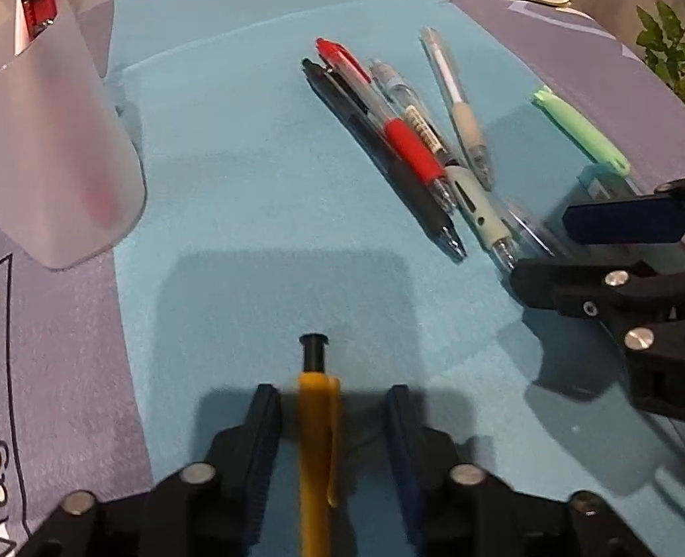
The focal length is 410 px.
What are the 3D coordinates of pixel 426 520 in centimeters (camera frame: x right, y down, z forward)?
(1.6, 4.6, 6.7)

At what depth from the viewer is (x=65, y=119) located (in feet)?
0.344

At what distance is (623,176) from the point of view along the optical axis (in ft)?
0.545

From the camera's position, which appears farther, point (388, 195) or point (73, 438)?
point (388, 195)

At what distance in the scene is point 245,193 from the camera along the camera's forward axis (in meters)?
0.166

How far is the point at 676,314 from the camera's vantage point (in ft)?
0.249

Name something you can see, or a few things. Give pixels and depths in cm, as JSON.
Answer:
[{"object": "blue mat", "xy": [237, 181], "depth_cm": 16.9}, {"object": "frosted pen cup", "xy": [25, 154], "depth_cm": 9.8}]

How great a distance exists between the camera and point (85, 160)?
122 millimetres

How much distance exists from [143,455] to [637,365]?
0.145 meters

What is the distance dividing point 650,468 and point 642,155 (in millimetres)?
174

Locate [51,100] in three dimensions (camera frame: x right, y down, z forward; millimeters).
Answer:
(-91, -57, 95)

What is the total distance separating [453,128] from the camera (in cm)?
18.5

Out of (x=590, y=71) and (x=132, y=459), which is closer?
(x=132, y=459)

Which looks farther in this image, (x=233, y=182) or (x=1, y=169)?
(x=233, y=182)

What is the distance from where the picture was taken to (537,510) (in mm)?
66

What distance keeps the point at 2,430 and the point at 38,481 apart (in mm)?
30

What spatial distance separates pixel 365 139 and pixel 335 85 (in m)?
0.041

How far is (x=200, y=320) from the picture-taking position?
0.140m
